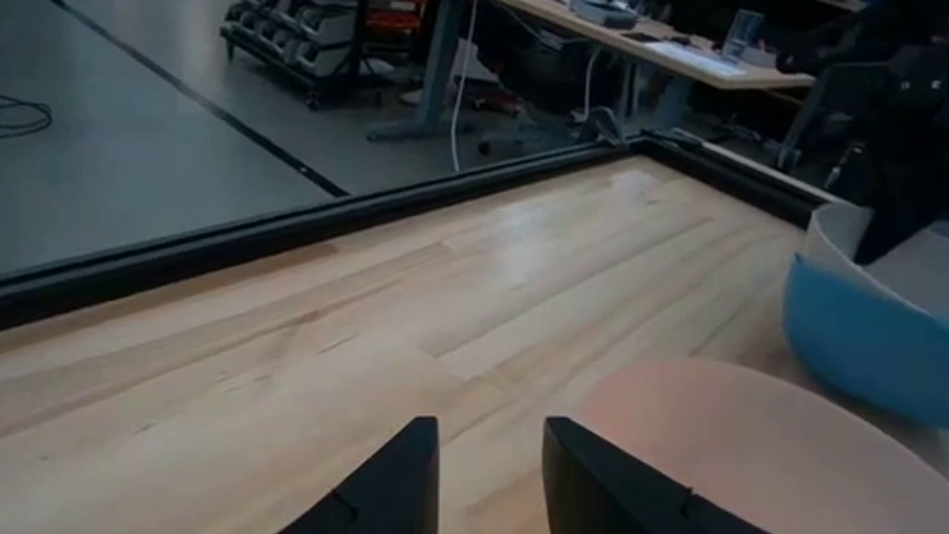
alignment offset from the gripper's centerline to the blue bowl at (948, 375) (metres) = right by 0.246; down by 0.063
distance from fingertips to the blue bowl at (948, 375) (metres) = 0.315
